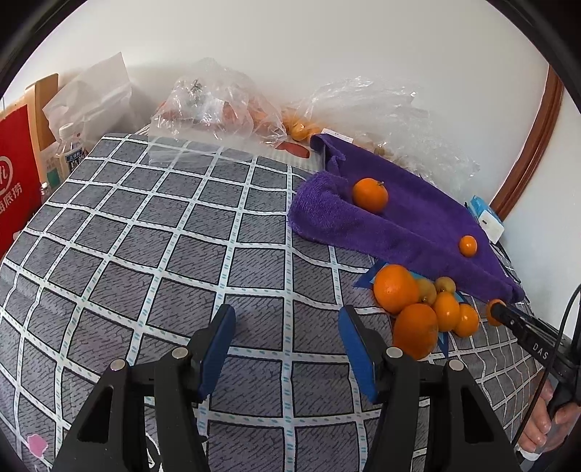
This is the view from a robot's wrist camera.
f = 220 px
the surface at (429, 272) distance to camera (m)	0.20
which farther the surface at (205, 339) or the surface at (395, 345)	surface at (395, 345)
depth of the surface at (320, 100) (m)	0.34
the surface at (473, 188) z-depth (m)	0.48
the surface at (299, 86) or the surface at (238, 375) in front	surface at (238, 375)
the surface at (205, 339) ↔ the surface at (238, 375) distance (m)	0.03
